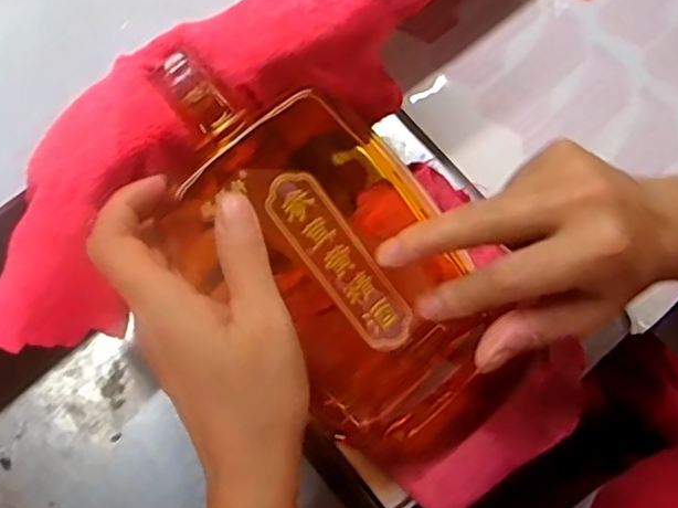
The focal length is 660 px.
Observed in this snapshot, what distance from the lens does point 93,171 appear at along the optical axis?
0.271 metres

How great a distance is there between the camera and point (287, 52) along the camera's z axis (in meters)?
0.296

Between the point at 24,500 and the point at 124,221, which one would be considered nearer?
the point at 124,221

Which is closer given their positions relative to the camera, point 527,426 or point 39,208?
point 39,208

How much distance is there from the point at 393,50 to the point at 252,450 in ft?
0.990

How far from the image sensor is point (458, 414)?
0.343m

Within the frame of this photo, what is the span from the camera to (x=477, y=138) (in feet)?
1.436

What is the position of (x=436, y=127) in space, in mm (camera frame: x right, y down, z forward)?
(64, -83, 436)

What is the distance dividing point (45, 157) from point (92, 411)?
0.589 feet

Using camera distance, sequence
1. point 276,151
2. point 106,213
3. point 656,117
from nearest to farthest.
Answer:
point 106,213 < point 276,151 < point 656,117

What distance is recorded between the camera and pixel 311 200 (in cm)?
29.1

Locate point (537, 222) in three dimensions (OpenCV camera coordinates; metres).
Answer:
(0.080, -0.013, 0.268)

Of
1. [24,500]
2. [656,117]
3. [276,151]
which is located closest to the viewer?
[276,151]

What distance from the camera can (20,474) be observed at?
383 millimetres

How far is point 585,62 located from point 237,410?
35.0 centimetres

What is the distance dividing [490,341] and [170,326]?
0.429ft

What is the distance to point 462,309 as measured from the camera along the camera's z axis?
0.286m

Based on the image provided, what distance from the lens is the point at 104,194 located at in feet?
0.908

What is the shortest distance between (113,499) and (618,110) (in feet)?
1.334

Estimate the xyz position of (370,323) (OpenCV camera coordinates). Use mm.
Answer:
(14, 31, 299)

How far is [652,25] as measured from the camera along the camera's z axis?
0.471m

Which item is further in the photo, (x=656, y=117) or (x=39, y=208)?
(x=656, y=117)

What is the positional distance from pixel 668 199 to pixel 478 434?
0.146 m
